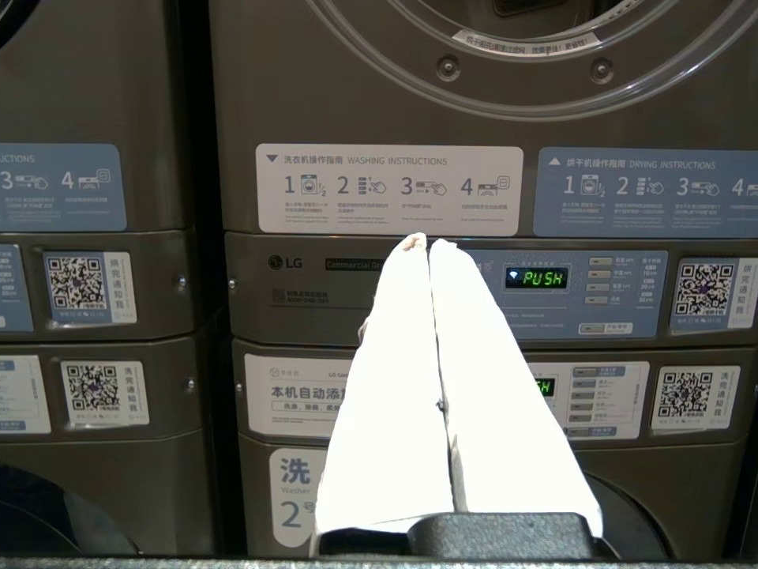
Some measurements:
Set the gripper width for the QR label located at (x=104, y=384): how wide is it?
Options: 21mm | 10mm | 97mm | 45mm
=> 97mm
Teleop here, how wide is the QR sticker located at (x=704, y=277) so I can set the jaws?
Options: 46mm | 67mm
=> 67mm
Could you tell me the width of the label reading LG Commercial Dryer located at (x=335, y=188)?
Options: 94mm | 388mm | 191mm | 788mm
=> 94mm
